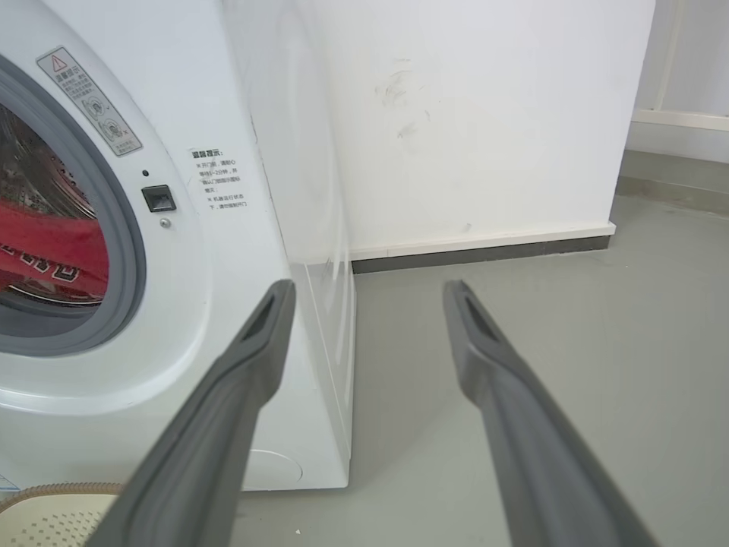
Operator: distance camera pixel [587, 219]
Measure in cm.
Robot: Maybe 96.7 centimetres.
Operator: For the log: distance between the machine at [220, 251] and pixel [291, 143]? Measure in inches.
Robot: I'd say 5.4 inches.
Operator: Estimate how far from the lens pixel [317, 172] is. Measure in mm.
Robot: 543 millimetres from the camera.
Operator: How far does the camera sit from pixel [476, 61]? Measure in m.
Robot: About 0.779 metres from the camera.
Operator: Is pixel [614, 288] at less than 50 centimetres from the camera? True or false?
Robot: false
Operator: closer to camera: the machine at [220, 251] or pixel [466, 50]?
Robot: The nearer one is the machine at [220, 251].
